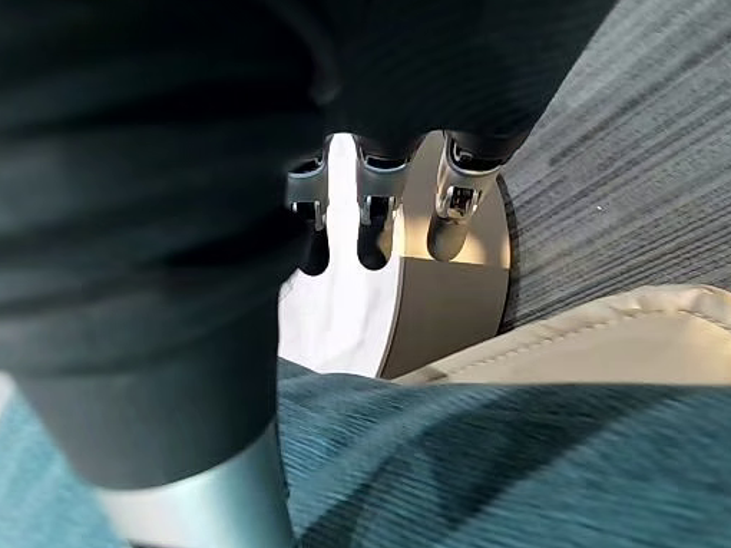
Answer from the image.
From the viewpoint of this photo, the cloth seen at (543, 515) is 3 inches away.
Checking the spot at pixel (617, 75) against the spot at pixel (413, 476), the one with less depth is the spot at pixel (413, 476).
Seen from the camera, the spot at pixel (139, 396) lies at a depth of 2 inches.
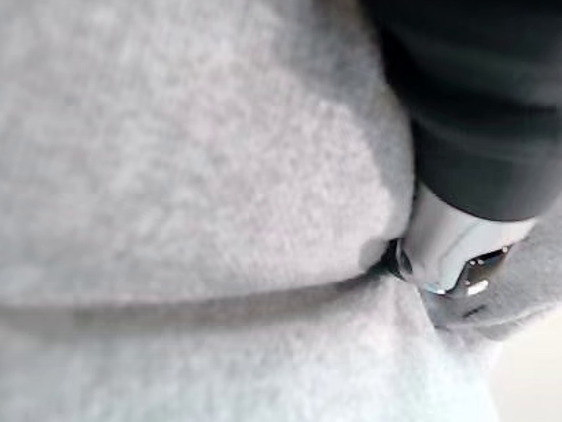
From the viewpoint of this photo, the grey cushion seen at (103, 116) is 2 inches away.
Seen from the camera, the spot at pixel (355, 235) lies at a depth of 3 inches.
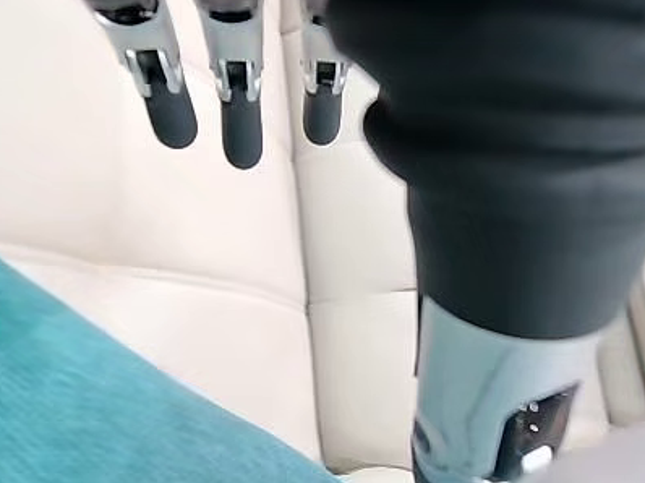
From the viewpoint of this photo, the spot at pixel (522, 456) is 3 inches away.
Seen from the camera, the spot at pixel (114, 166) lies at a depth of 13 inches.
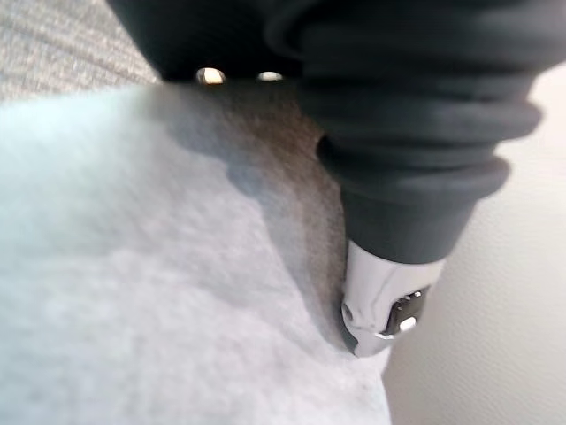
From the viewpoint of this photo, the soft cloth seen at (133, 266) is 4 inches away.
Seen from the camera, the spot at pixel (59, 387) lies at a depth of 3 inches.
